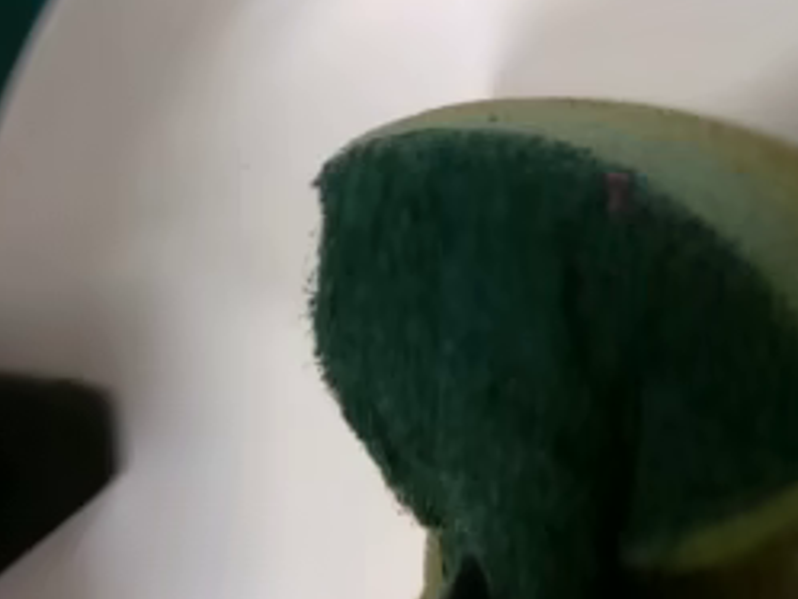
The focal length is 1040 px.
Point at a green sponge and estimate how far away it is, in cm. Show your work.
Pixel: (648, 321)
Edges: (414, 510), (768, 139)
Size in pixels = √((768 - 414)² + (510 - 139)²) = 513 px
Physical size ≈ 5.0 cm
Distance from the camera = focal length × physical size / size in pixels = 1040 × 5.0 / 513 = 10.1 cm
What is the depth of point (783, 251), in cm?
9.3
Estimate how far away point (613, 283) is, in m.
0.10
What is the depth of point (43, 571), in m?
0.15
